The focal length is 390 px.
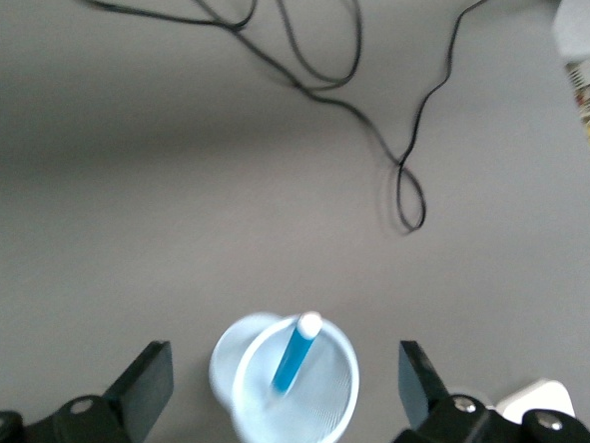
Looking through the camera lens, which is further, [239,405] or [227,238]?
[227,238]

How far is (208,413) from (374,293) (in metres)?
0.191

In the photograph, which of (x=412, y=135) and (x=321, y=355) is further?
(x=412, y=135)

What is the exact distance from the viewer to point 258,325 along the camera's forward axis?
0.336 metres

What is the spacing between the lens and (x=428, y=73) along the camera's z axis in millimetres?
468

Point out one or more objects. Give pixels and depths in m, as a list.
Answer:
- blue marker (296, 353): 0.271 m

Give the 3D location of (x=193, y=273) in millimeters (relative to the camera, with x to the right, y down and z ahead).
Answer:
(-87, 44, 333)

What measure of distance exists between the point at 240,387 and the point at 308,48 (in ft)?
1.107

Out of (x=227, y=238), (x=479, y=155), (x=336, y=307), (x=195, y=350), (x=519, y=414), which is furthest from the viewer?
(x=479, y=155)

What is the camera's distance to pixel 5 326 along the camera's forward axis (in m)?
0.281

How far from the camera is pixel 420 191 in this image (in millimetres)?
435

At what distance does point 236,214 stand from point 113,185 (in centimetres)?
10.5

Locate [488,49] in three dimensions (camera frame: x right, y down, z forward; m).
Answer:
(0.265, -0.235, 0.516)

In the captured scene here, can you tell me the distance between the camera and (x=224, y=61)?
1.225 feet

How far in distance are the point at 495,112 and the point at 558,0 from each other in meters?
0.245

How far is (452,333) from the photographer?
1.389ft

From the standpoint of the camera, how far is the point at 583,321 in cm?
50.3

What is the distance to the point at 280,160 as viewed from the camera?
379mm
